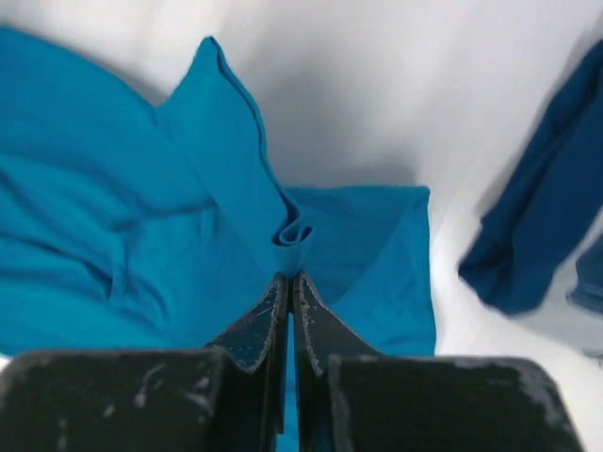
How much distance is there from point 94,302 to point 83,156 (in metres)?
0.129

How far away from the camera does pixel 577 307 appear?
245 millimetres

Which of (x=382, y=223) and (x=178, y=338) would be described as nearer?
(x=382, y=223)

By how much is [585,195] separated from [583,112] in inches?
2.16

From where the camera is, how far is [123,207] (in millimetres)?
311

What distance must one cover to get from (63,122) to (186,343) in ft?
0.703

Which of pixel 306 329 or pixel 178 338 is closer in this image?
pixel 306 329

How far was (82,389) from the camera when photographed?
0.103 feet

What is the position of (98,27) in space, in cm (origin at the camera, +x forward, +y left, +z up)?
(28.7, 15.9, 15.8)

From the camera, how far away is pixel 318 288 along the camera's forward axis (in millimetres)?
293

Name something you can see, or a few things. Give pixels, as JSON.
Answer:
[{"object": "teal shirt", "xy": [294, 236]}]

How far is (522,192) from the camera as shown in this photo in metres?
0.254

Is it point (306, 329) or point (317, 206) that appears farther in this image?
point (317, 206)

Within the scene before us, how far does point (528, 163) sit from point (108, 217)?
1.091ft

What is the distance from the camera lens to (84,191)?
1.027ft

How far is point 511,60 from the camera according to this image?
25.3 centimetres

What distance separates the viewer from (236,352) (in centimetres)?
7.2

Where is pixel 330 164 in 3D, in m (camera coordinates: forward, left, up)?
(0.285, -0.022, 0.050)
